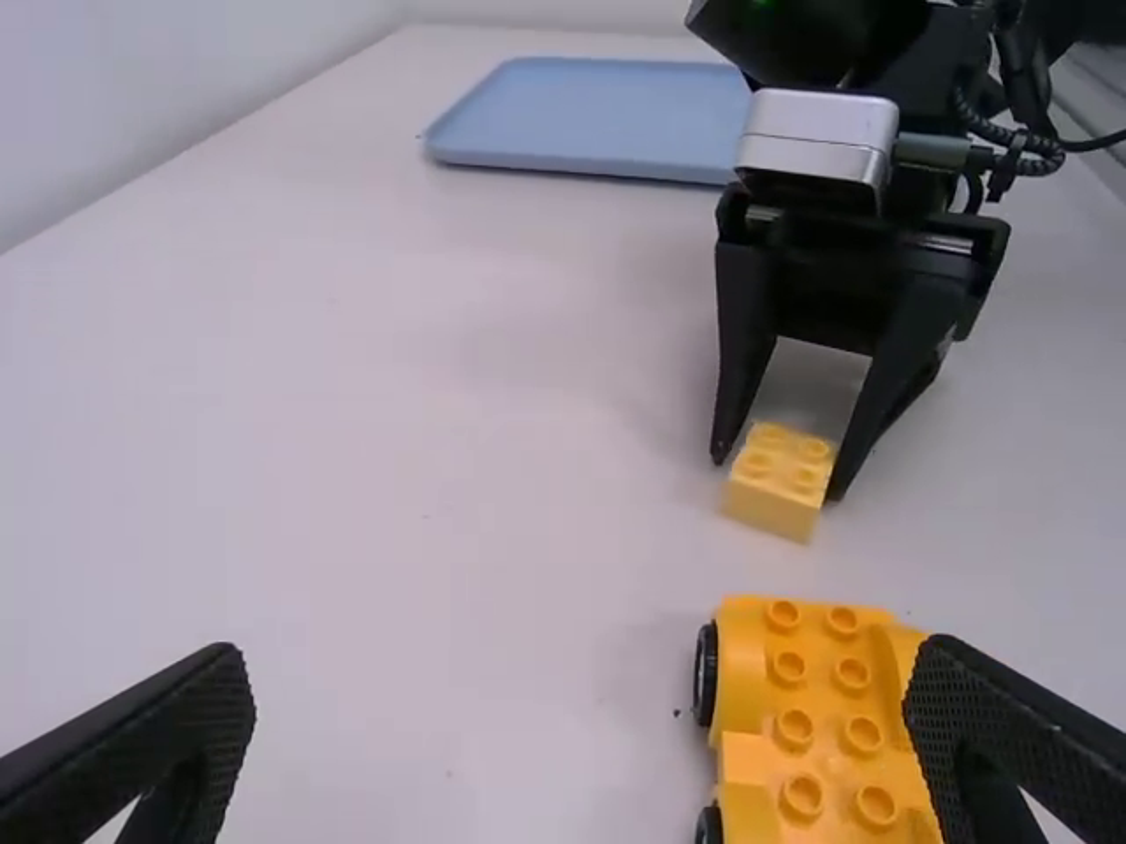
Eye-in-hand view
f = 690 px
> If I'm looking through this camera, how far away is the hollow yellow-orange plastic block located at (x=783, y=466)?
Close to 23.7 centimetres.
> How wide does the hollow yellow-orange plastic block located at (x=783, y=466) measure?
Approximately 3.1 centimetres.
